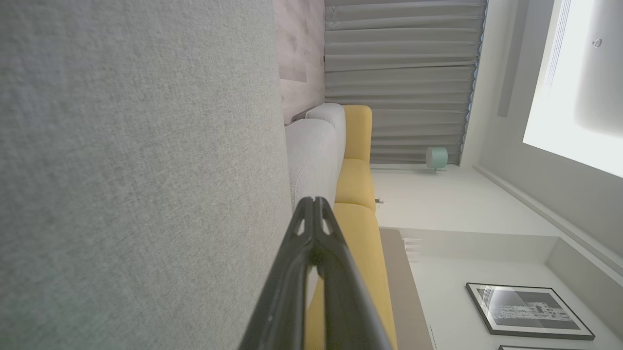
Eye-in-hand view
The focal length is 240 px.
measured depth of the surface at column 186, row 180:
15.1 centimeters.
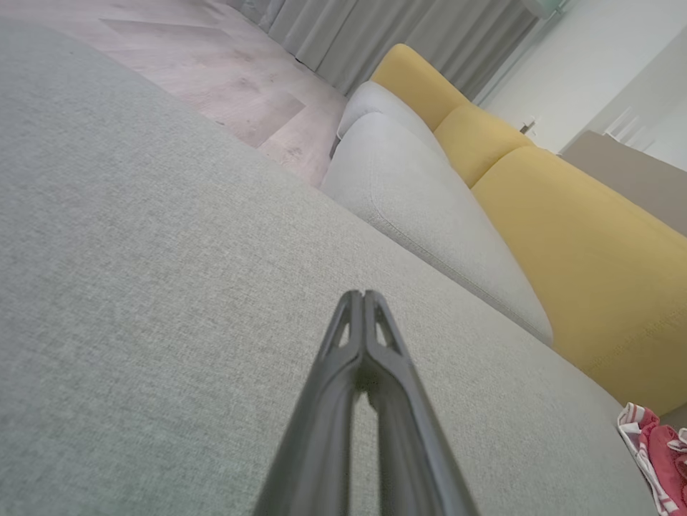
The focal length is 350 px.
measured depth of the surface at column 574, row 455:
29.8 centimeters.
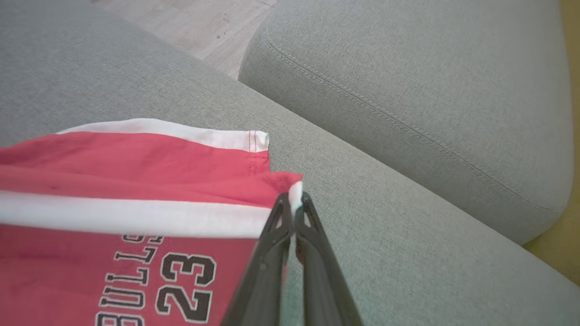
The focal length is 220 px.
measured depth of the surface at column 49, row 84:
20.1 centimeters.
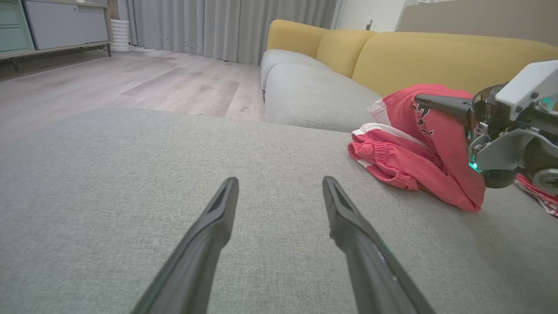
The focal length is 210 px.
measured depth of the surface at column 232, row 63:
316.3 centimeters.
